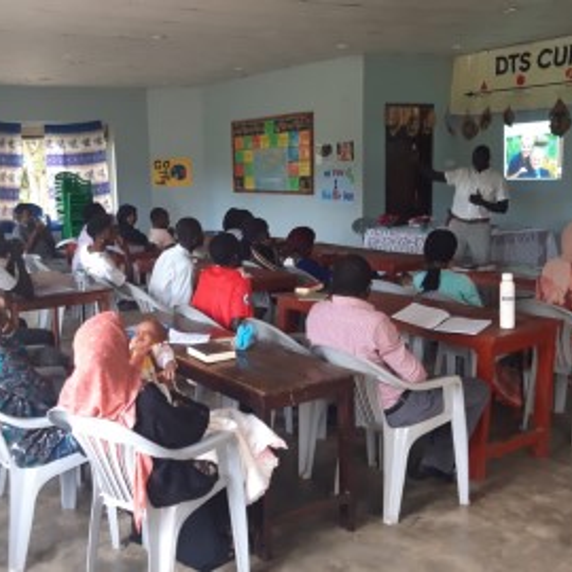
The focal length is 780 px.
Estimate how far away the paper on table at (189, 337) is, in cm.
323.4
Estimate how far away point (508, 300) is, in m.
3.285
